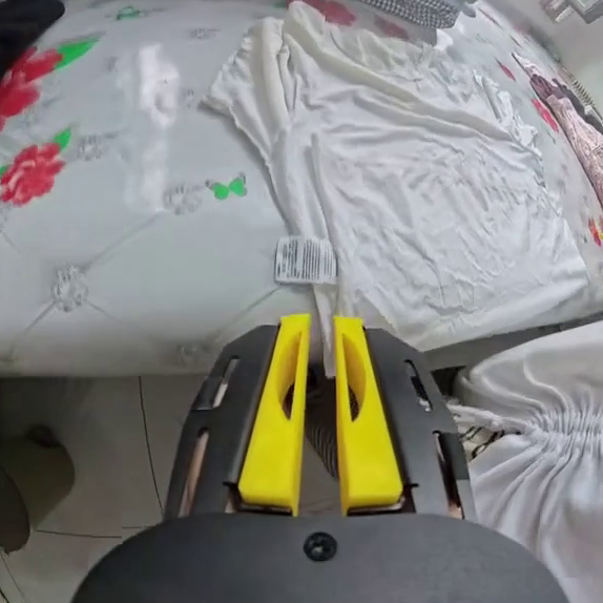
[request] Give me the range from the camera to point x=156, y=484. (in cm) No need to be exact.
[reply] 79 cm or so.
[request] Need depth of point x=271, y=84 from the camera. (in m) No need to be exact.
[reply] Looks like 0.30 m.
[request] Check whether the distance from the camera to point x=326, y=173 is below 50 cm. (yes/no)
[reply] Yes.
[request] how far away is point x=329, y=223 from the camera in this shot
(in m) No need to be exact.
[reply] It's about 0.27 m away.
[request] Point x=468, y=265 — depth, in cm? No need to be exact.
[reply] Maybe 31 cm.
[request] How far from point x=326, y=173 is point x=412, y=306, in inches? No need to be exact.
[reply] Around 6 in.
